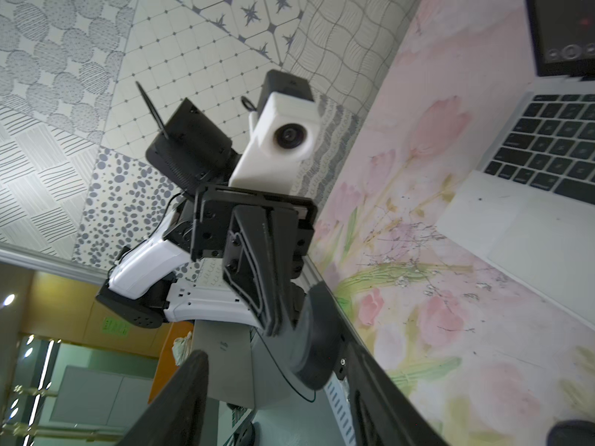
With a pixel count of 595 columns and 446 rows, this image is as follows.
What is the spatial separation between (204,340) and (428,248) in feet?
2.217

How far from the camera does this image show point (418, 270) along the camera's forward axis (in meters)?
0.417

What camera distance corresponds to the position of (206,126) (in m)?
0.234

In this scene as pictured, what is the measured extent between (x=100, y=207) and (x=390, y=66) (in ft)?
2.842

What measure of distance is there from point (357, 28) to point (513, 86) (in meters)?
0.431

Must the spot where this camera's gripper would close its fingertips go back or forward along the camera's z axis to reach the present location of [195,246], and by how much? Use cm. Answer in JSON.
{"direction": "forward", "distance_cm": 10.1}

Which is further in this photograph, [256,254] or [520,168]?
[520,168]

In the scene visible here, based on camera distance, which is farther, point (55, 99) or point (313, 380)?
point (55, 99)

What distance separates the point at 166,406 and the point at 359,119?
780 millimetres

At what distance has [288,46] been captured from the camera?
61.8cm

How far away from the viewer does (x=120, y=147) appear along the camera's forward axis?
578 millimetres

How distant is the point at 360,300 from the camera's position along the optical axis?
0.505 metres

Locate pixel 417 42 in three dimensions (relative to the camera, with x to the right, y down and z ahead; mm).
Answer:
(272, -388, 596)

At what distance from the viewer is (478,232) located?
1.143 feet

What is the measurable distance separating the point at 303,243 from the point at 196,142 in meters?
0.134

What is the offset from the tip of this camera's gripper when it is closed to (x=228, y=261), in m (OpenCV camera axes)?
(-0.047, -0.021, 0.098)

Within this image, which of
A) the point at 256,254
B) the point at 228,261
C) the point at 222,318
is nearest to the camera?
the point at 256,254

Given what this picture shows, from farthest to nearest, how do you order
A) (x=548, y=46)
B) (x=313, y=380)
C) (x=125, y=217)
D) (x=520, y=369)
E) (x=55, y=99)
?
1. (x=125, y=217)
2. (x=55, y=99)
3. (x=548, y=46)
4. (x=520, y=369)
5. (x=313, y=380)

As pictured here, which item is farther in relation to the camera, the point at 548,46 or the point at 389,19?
the point at 389,19

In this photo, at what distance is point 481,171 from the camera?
371 millimetres

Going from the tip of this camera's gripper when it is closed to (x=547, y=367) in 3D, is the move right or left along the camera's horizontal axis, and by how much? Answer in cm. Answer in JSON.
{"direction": "right", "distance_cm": 24.7}

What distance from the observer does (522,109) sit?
0.349m

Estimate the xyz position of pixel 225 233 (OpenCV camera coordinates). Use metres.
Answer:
(-0.058, 0.008, 0.195)

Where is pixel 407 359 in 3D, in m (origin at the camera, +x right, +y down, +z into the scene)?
(0.158, 0.187, 0.388)

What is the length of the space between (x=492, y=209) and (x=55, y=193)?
34.86 inches

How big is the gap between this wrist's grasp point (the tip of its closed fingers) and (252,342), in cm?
85.1

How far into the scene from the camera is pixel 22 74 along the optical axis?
0.476m
